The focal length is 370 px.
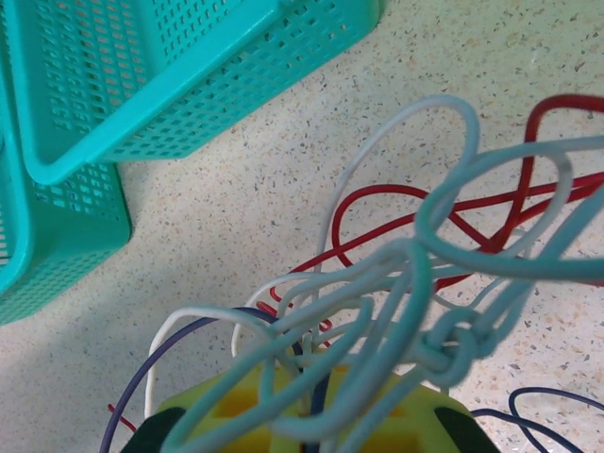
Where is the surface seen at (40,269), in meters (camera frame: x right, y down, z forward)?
(-0.198, 0.029, 0.275)

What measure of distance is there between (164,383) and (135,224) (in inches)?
5.68

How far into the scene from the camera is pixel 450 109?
0.211 meters

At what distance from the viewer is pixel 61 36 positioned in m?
0.284

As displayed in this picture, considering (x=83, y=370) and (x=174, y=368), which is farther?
(x=83, y=370)

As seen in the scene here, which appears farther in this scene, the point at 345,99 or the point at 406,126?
the point at 345,99

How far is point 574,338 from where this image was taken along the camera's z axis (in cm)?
17.6

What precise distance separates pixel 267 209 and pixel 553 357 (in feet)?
0.625

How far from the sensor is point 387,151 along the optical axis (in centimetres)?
22.9

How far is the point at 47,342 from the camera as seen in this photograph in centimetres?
40.1

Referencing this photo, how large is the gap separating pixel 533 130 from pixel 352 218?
10.9 centimetres

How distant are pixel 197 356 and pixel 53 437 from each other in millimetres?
230

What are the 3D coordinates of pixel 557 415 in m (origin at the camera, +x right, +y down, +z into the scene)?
(0.123, 0.090, 0.177)

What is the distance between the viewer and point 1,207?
0.444 metres

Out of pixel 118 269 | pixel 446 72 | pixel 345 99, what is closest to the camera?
pixel 446 72

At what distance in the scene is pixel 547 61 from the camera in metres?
0.190

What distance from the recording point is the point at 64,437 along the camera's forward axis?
1.221ft
